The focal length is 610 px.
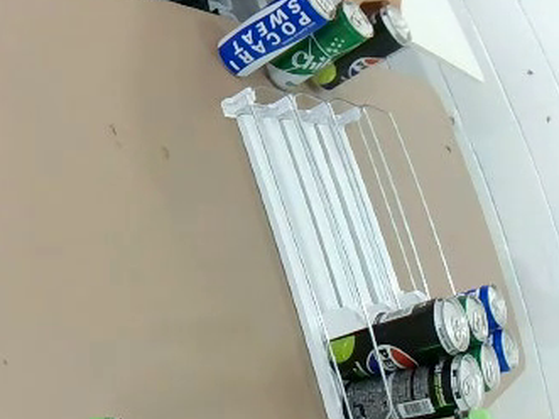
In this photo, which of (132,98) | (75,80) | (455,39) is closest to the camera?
(75,80)

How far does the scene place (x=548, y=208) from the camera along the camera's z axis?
1967 millimetres

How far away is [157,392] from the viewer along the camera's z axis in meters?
0.45

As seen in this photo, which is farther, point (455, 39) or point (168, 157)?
point (455, 39)

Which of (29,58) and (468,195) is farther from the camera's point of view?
(468,195)

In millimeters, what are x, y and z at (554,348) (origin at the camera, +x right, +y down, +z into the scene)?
(971, 467, 1954)

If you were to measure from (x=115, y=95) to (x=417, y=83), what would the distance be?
0.76 metres

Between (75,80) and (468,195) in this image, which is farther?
(468,195)

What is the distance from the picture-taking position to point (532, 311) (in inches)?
79.15

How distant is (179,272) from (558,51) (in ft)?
6.03

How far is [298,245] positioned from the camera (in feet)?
2.11

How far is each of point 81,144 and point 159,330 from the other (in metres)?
0.16

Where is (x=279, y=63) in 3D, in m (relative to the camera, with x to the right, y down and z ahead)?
(0.002, -0.174, 0.717)

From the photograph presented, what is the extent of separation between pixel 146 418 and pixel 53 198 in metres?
0.18

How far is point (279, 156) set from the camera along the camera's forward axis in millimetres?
676

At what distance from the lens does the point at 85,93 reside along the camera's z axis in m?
0.50

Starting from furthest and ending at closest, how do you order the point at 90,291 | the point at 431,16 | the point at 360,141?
1. the point at 431,16
2. the point at 360,141
3. the point at 90,291

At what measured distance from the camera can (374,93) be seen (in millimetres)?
956

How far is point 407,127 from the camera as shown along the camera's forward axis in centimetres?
101.7

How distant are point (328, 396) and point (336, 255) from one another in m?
0.17

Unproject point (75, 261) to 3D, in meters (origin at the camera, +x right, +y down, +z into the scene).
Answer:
(-0.151, 0.038, 0.434)

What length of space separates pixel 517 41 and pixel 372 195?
58.51 inches

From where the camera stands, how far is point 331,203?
2.386 feet
